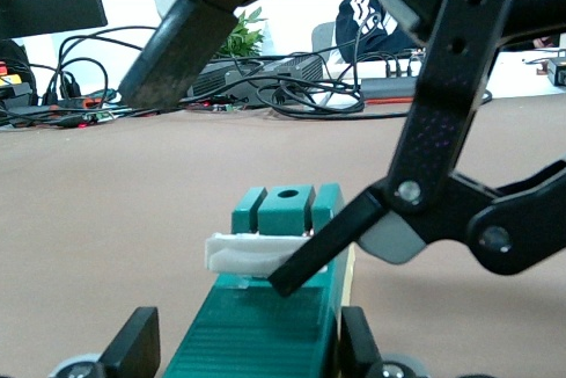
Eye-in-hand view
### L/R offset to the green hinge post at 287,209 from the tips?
Right by 11 millimetres.

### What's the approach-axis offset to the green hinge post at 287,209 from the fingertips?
11 millimetres.

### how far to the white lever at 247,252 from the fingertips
44 millimetres.

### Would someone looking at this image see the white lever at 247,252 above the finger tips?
Yes.

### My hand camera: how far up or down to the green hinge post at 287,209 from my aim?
Up by 48 millimetres.

